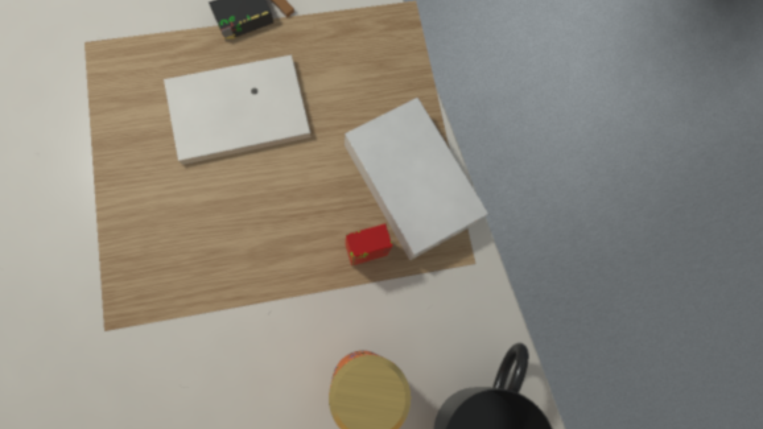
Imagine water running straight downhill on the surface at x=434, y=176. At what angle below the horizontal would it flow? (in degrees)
0
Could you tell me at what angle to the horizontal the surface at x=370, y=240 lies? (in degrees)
0
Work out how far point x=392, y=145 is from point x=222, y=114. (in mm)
164
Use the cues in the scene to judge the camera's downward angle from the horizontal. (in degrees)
77
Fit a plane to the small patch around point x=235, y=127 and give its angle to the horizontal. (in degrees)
0
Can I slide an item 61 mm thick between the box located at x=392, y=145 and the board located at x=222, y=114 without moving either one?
no
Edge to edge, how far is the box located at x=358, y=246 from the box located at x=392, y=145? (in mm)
12
